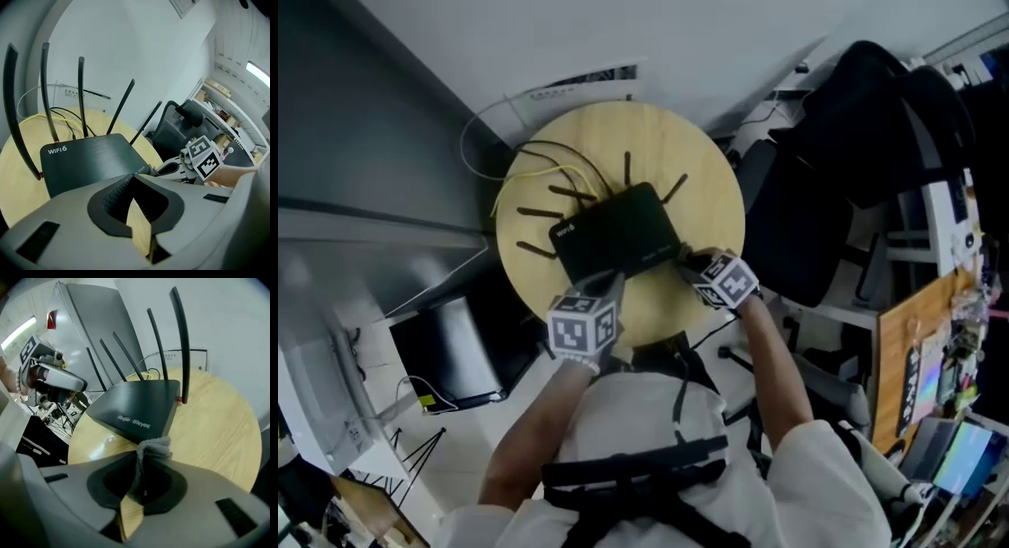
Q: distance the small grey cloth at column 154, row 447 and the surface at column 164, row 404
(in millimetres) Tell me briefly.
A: About 76 millimeters apart.
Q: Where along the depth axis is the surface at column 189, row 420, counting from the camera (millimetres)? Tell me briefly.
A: 144 millimeters or so.
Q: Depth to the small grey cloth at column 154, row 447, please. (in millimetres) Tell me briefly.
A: Its depth is about 102 millimeters.
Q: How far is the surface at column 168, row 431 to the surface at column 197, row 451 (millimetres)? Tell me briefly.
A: I'd say 61 millimeters.
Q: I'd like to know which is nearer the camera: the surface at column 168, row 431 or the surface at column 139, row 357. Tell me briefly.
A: The surface at column 168, row 431 is the nearer one.
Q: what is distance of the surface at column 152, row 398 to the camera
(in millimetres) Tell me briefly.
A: About 162 millimeters from the camera.
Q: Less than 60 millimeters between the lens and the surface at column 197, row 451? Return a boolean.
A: false
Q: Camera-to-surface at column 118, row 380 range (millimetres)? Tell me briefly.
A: That's 553 millimeters.
